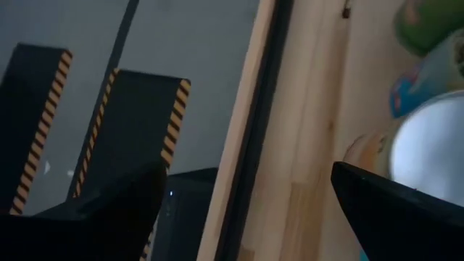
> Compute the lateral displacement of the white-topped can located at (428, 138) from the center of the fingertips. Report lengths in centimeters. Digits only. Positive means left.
-7.2
